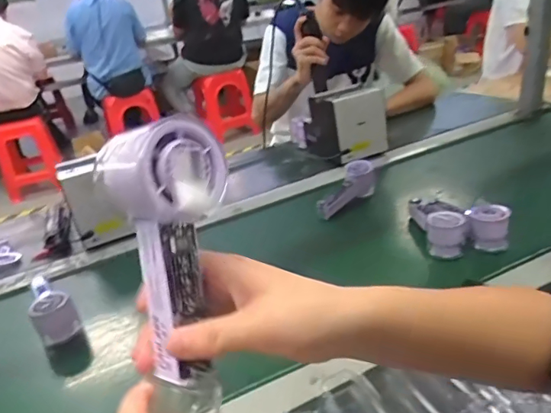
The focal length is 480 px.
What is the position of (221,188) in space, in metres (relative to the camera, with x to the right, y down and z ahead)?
(-0.030, -0.010, 0.274)

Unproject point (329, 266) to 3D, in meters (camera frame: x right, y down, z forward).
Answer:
(0.096, 0.107, 0.864)

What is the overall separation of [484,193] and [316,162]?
36.4 cm

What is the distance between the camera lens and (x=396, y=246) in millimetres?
883

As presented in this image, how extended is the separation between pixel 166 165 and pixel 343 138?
0.853 metres

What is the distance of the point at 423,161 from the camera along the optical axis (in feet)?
3.663

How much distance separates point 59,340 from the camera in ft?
2.292

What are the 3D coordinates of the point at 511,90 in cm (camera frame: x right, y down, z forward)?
(69.9, -34.4, 143.4)

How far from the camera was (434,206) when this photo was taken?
836 millimetres

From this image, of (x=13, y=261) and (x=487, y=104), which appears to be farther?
(x=487, y=104)

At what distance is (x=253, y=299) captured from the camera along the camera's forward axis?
0.279 metres

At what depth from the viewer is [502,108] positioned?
1293mm

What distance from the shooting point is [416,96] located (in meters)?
1.416

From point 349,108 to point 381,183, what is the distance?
185mm

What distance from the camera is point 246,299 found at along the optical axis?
281mm

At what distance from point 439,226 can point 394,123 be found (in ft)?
2.395

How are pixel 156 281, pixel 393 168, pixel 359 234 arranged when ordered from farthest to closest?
pixel 393 168, pixel 359 234, pixel 156 281

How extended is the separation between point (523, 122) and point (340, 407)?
1.013m

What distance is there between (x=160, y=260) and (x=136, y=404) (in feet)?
0.260

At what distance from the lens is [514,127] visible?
1207 millimetres

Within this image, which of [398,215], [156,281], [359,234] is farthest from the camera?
[398,215]

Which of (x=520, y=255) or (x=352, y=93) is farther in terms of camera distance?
(x=352, y=93)

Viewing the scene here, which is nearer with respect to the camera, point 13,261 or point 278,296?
point 278,296
